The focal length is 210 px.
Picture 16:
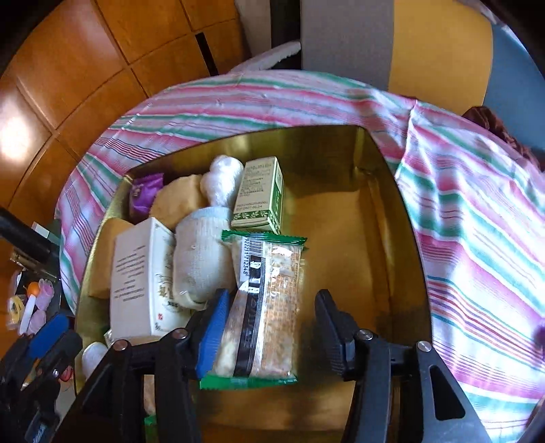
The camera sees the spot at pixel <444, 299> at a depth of 4.7 in.
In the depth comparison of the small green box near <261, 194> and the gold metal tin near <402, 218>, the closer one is the gold metal tin.
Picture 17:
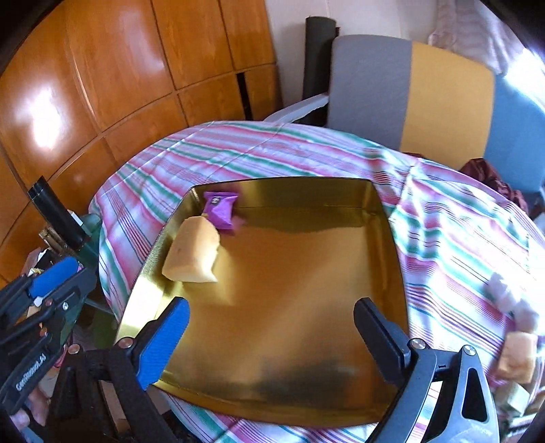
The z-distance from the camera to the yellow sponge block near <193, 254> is 8.7 in.
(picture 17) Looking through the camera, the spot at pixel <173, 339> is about 3.4 in away.
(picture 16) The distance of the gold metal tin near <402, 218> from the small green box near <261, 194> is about 4.1 in.
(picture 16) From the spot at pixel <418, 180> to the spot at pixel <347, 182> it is 3.3 in.
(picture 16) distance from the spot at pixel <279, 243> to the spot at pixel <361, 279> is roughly 2.8 in
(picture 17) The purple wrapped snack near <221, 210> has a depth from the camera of 11.7 in.
